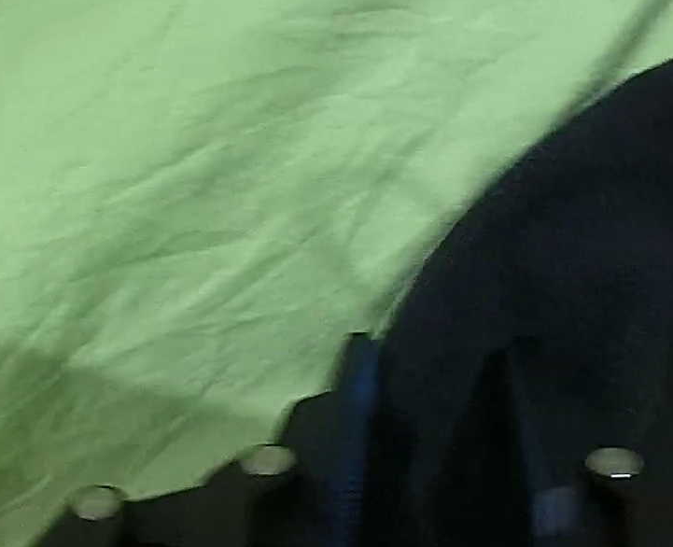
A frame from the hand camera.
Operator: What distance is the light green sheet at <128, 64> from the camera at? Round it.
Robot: 0.13 m
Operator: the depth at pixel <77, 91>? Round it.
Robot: 0.13 m
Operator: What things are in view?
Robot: Wrinkled green fabric, a large dark object, black gripper parts
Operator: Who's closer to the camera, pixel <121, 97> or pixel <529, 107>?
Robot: pixel <121, 97>
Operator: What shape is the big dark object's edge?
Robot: Its upper-left edge is a smooth, rounded curve.
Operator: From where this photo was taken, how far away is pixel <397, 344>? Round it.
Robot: 0.12 m
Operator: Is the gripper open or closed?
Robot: Can't tell for sure; it's too dark
